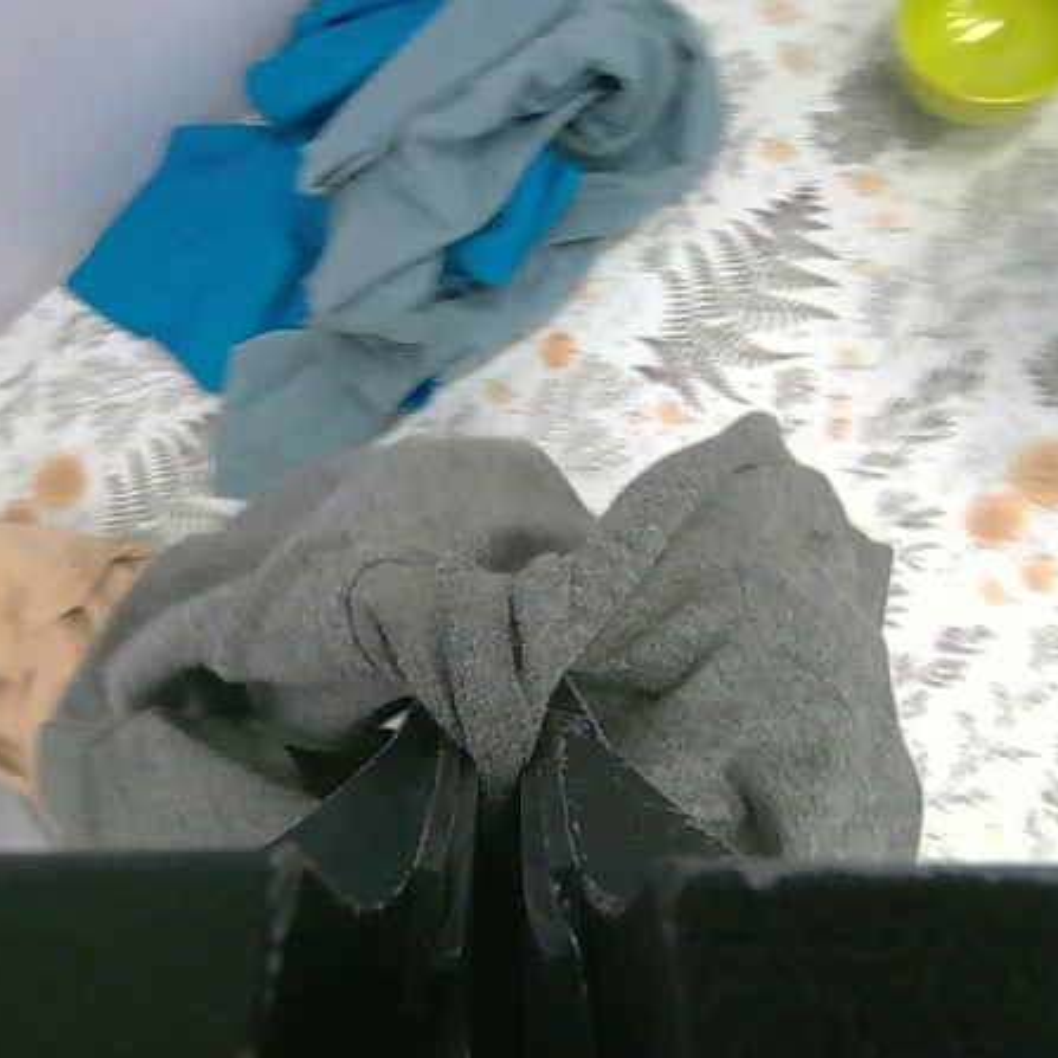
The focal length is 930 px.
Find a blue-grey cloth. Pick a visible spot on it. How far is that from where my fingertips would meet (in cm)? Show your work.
Where the fingertips would meet: pixel (506, 690), depth ≈ 14.9 cm
Blue-grey cloth: pixel (602, 81), depth ≈ 51.1 cm
Ahead = object depth - fingertip depth = 51.1 - 14.9 = 36.2 cm
Right of the fingertips ≈ 4.9 cm
Down from the fingertips ≈ -29.5 cm
Total distance = √(ahead² + right² + down²) = √(36.2² + 4.9² + (-29.5)²) = 47.0 cm
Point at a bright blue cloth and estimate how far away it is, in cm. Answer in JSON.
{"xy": [204, 261], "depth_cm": 61.0}
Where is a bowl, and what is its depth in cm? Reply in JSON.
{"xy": [981, 60], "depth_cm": 53.2}
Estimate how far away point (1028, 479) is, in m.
0.515
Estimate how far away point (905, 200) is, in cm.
54.9
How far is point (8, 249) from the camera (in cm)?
61.5
